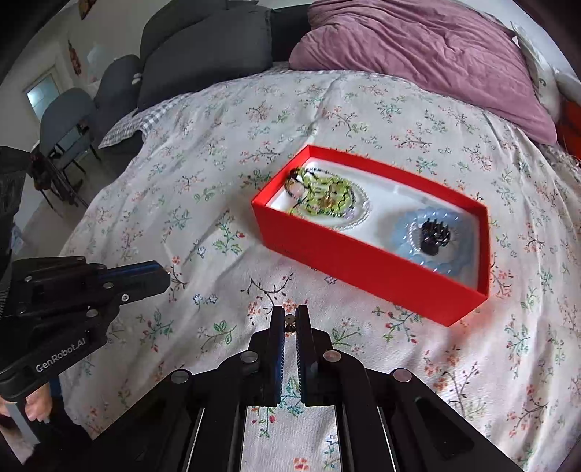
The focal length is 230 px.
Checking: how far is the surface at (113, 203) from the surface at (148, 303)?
11.0 inches

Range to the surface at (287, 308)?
6.7 inches

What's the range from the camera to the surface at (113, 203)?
12.9 inches

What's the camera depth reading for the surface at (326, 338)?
3.6 inches

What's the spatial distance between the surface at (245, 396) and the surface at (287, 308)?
4.4 inches

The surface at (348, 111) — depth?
12.2 inches

